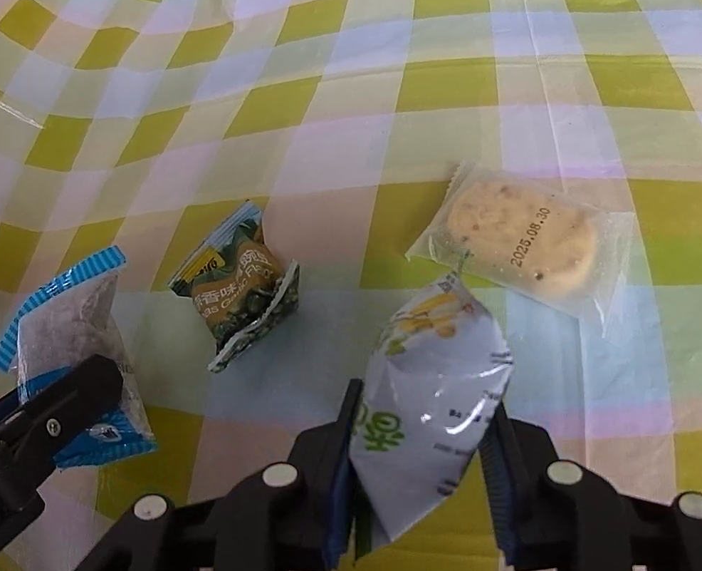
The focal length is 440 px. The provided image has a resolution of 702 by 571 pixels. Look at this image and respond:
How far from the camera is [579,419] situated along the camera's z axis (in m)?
0.12

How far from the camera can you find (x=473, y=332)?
9.2 centimetres

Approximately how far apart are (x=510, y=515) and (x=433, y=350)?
0.04m

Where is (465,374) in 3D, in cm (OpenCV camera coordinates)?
(2.3, 1.8, 8.6)

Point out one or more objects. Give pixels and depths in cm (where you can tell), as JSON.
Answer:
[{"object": "white-and-green packet", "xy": [433, 386], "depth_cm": 8.6}, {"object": "clear-wrapped biscuit", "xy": [526, 237]}, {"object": "table", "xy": [569, 30], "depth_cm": 22.4}, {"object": "small green pea packet", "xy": [238, 283], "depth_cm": 16.3}]

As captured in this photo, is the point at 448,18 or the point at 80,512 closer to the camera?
the point at 80,512

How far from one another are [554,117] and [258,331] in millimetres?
171

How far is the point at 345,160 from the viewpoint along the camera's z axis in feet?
0.70

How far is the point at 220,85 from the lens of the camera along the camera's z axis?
1.003 feet

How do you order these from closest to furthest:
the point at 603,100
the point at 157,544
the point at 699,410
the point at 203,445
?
the point at 157,544
the point at 699,410
the point at 203,445
the point at 603,100

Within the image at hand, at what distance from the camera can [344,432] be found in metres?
0.09

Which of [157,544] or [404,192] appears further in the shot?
[404,192]

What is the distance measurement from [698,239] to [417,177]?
12.7cm

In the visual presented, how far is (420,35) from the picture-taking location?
0.855ft

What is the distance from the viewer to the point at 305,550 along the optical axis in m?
0.07

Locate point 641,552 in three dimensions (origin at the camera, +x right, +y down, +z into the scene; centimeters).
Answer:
(5.0, 4.9, 5.5)

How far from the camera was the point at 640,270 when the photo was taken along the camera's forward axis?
0.14 meters

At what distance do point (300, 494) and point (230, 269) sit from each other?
110 mm
